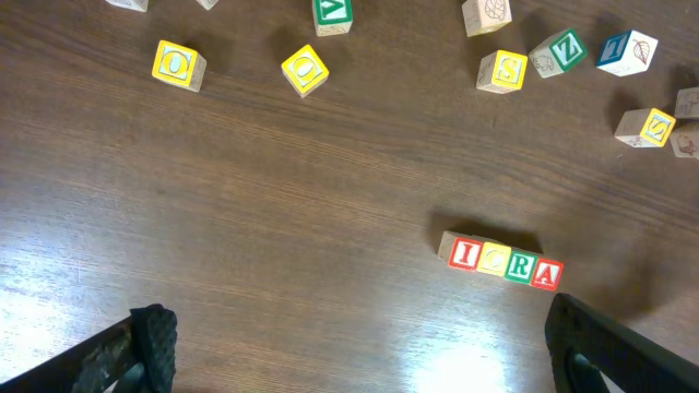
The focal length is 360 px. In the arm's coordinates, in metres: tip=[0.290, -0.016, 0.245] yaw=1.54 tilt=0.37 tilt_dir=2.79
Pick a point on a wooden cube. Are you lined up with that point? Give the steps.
Wooden cube: at (333, 18)
Spot straight below the gripper: (317, 204)
Gap right in the image: about 0.012 m
Gap up in the image: about 0.164 m
Image right, in the arm's axes = (cos(yaw), sin(yaw)) = (cos(1.54), sin(1.54)) = (0.031, 1.000)
Image up, in the arm's axes = (-sin(yaw), cos(yaw)) = (-1.000, 0.031)
Move = gap right * image right + gap up * image up = 0.012 * (0.031, 1.000) + 0.164 * (-1.000, 0.031) = (-0.164, 0.017) m
New position = tip + move = (0.290, -0.016) + (-0.164, 0.017) = (0.126, 0.001) m
Distance to move = sqrt((-0.164)^2 + 0.017^2) = 0.165 m
Lined up (within 0.02 m)? 0.165 >= 0.02, so no
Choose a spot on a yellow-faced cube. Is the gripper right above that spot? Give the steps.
Yellow-faced cube: at (304, 70)
Spot straight below the gripper: (317, 204)
Gap right in the image: about -0.013 m
Gap up in the image: about 0.120 m
Image right, in the arm's axes = (cos(yaw), sin(yaw)) = (cos(1.54), sin(1.54)) = (0.031, 1.000)
Image up, in the arm's axes = (-sin(yaw), cos(yaw)) = (-1.000, 0.031)
Move = gap right * image right + gap up * image up = -0.013 * (0.031, 1.000) + 0.120 * (-1.000, 0.031) = (-0.120, -0.009) m
New position = tip + move = (0.290, -0.016) + (-0.120, -0.009) = (0.170, -0.025) m
Distance to move = sqrt((-0.120)^2 + (-0.009)^2) = 0.120 m
Lined up (within 0.02 m)? 0.120 >= 0.02, so no
